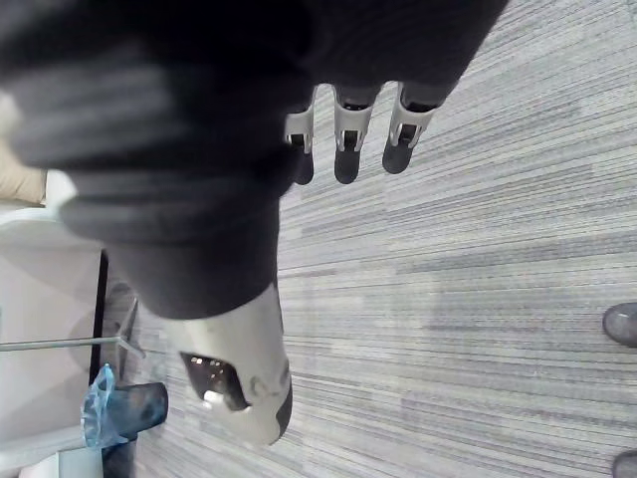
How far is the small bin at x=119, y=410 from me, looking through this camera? Approx. 116.2 centimeters.
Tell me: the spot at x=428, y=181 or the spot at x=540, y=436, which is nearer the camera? The spot at x=540, y=436.
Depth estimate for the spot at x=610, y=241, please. Approx. 44.1 centimeters.
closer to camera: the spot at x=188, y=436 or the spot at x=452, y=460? The spot at x=452, y=460.
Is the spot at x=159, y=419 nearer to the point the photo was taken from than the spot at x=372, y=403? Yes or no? No.
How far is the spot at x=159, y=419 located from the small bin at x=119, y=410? Approx. 18.5 centimeters.
